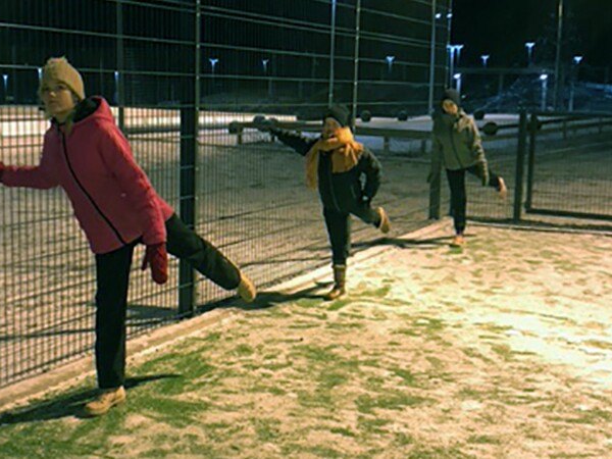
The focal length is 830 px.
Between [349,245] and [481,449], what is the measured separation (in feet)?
13.7

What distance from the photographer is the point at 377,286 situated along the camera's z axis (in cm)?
768

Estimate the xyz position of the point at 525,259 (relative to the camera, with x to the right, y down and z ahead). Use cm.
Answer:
(239, 33, 907)

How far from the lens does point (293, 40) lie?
753cm

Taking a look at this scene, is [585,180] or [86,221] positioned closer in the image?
[86,221]

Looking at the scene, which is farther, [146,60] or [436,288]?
[436,288]

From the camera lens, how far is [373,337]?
6.10 metres

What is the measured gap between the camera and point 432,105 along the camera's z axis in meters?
11.0

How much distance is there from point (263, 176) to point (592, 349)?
1071 centimetres

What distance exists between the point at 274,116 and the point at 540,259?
11.4 ft

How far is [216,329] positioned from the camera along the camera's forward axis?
615cm

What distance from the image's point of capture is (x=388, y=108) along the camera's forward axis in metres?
11.3

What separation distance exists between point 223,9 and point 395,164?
13603mm

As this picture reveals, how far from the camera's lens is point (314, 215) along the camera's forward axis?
11698mm

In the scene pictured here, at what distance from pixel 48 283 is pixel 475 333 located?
3.71m

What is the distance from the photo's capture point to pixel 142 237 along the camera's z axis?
4.37 m

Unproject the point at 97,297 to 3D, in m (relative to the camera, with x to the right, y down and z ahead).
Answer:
(-1.14, 0.37, 4.55)

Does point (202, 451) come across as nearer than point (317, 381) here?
Yes

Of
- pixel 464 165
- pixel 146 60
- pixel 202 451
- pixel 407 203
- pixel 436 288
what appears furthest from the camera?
pixel 407 203

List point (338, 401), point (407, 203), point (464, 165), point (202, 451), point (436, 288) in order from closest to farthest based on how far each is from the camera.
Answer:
1. point (202, 451)
2. point (338, 401)
3. point (436, 288)
4. point (464, 165)
5. point (407, 203)

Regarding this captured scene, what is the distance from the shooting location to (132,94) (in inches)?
231

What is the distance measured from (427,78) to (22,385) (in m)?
7.60

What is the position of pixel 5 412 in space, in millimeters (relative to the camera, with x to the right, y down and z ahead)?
(-1626, 991, 4477)
